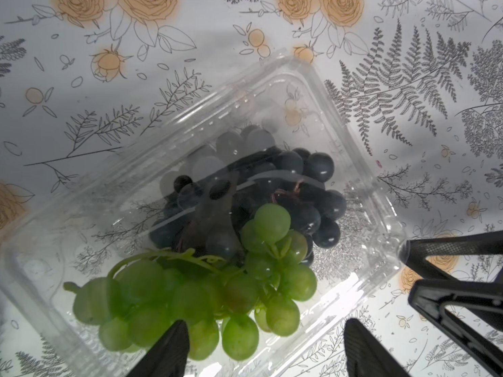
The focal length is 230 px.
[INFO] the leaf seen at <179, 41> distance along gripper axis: 12.9 cm.
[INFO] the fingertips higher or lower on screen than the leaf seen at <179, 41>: Lower.
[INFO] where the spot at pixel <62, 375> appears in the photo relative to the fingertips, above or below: Below.
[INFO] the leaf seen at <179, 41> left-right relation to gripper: Left.
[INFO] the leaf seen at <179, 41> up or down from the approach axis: Up.
